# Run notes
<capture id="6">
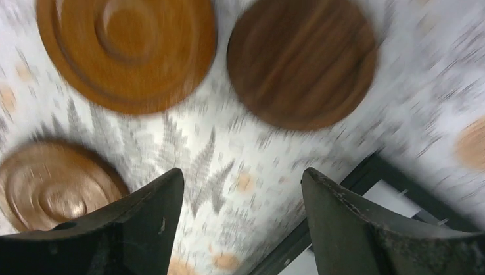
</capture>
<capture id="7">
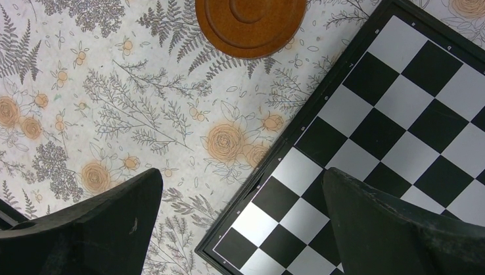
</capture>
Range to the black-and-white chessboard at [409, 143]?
~25.2 cm

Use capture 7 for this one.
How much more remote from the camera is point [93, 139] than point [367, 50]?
~9.1 cm

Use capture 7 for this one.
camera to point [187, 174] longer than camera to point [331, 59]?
yes

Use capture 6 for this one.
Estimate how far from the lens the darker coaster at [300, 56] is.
~17.0 cm

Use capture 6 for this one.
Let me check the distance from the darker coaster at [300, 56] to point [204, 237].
~16.1 cm

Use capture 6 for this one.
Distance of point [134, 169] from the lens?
~21.7 cm

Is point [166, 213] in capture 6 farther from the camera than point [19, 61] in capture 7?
no

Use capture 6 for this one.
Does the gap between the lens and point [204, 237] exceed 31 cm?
no

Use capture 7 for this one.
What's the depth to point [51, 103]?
~34.6 cm

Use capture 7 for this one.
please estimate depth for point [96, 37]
~32.3 cm

